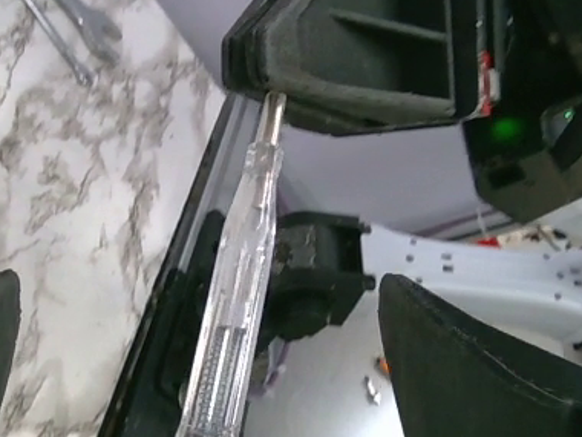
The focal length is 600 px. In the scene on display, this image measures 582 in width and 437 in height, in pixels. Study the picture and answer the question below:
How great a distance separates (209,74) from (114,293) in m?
0.32

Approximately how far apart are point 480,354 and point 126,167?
0.43 metres

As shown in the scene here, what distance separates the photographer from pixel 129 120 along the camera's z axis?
512 millimetres

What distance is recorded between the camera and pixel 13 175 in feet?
1.25

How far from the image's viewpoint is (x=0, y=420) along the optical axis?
0.32m

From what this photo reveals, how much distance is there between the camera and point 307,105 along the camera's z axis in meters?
0.17

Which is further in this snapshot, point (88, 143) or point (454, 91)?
point (88, 143)

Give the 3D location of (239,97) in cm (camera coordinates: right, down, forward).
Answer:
(-6.2, -14.3, 70.9)

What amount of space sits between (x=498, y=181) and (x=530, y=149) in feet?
0.08

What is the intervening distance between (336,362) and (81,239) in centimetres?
39.7

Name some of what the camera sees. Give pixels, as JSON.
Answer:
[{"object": "clear-handled screwdriver", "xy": [228, 327]}]

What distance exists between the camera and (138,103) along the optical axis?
53.2 centimetres

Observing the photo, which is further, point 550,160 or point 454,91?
point 550,160

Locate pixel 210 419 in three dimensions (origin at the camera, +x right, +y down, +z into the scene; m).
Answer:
(-0.016, 0.040, 0.118)

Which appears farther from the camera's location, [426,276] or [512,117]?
[426,276]

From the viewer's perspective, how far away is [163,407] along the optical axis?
439 mm

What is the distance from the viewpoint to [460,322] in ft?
0.36

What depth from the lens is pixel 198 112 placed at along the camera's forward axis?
0.62 metres
